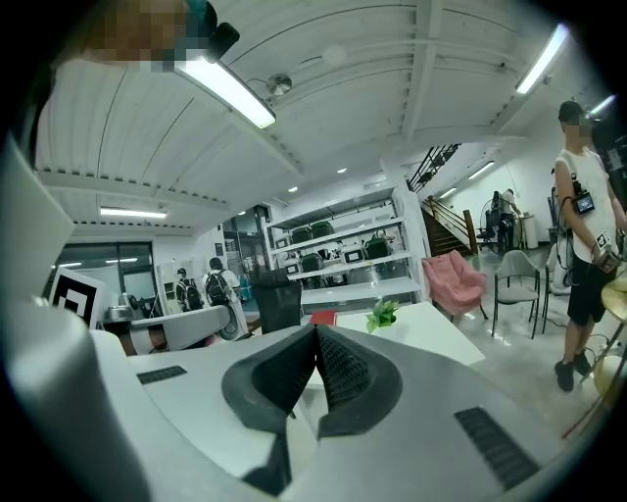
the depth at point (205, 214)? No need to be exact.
About 11 feet.
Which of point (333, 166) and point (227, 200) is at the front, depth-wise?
Looks like point (333, 166).
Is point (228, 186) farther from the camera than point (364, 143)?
Yes.
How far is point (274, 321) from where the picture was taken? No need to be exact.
It's roughly 4 feet from the lens.
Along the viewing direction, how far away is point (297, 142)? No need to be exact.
Close to 6 feet.
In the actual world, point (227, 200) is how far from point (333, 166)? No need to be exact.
I'd say 8 feet.
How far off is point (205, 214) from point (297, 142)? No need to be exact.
My estimate is 10 feet.
